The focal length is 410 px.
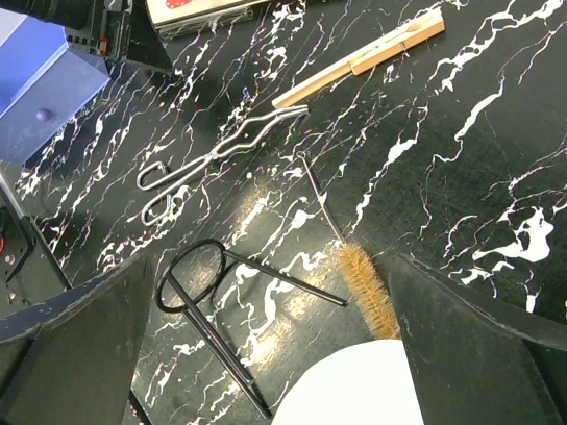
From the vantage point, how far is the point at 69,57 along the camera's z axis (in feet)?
1.797

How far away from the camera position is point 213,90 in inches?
19.31

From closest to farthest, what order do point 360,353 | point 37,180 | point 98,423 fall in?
point 98,423 < point 360,353 < point 37,180

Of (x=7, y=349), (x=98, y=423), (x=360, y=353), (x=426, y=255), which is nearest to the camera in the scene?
(x=7, y=349)

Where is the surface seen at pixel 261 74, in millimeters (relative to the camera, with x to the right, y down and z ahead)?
(-26, -156, 460)

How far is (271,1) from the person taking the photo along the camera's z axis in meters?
0.484

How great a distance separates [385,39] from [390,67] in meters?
0.026

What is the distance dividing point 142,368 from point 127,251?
0.137 m

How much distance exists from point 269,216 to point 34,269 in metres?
0.375

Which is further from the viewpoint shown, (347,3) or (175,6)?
(175,6)

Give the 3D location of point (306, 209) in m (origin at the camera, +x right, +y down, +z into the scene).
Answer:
(0.022, -0.003, 0.386)

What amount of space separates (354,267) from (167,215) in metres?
0.240

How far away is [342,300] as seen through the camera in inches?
13.63

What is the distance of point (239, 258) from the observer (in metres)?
0.405

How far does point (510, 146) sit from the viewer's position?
31.8 centimetres

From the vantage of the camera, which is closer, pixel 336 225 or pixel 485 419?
pixel 485 419

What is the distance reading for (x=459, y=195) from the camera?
0.326 m

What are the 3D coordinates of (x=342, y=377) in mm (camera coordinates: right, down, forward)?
(42, 119, 294)

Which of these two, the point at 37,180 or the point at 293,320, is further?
the point at 37,180

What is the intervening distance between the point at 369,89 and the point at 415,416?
0.919ft

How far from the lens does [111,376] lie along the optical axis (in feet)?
0.359

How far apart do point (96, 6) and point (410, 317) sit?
1.492ft

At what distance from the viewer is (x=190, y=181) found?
1.533 feet
